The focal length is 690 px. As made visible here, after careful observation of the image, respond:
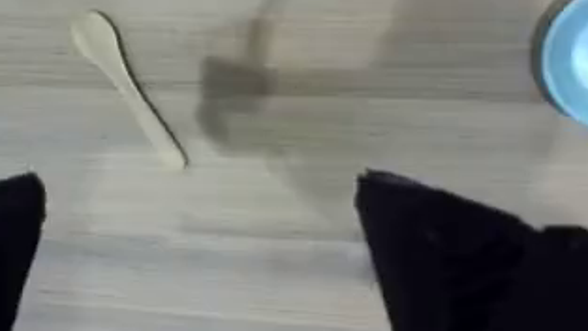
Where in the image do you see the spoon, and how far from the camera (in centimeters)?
(128, 89), 40.4 centimeters

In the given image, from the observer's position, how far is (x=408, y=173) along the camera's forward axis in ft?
1.368

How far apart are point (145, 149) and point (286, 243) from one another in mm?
105

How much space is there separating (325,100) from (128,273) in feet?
0.553

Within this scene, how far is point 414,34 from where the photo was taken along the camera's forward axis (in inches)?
15.67

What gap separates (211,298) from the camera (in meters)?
0.441

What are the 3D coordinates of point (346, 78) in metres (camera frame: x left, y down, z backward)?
(-0.030, -0.051, -0.405)

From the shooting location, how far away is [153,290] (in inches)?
17.36

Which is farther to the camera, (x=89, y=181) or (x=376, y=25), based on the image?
(x=89, y=181)

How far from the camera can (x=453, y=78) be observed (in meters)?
0.404

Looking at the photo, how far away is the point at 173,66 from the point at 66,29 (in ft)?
0.228

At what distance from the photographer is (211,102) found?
409 mm

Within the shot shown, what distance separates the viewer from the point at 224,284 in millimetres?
439

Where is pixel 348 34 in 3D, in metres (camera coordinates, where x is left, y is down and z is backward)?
(-0.030, -0.075, -0.399)

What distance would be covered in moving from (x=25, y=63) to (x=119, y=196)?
10.2 centimetres

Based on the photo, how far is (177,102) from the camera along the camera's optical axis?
0.410 meters

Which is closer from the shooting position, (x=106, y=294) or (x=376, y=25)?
(x=376, y=25)
